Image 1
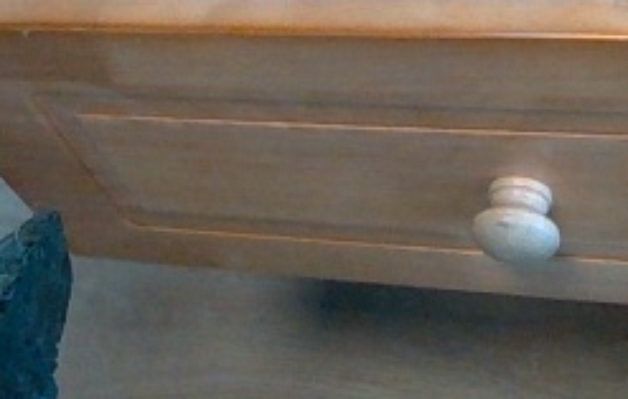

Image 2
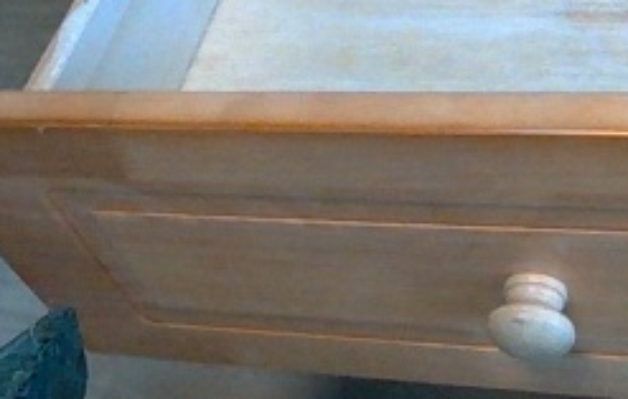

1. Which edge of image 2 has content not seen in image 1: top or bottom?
Top.
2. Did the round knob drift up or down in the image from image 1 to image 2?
Down.
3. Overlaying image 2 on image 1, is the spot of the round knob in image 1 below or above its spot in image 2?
Above.
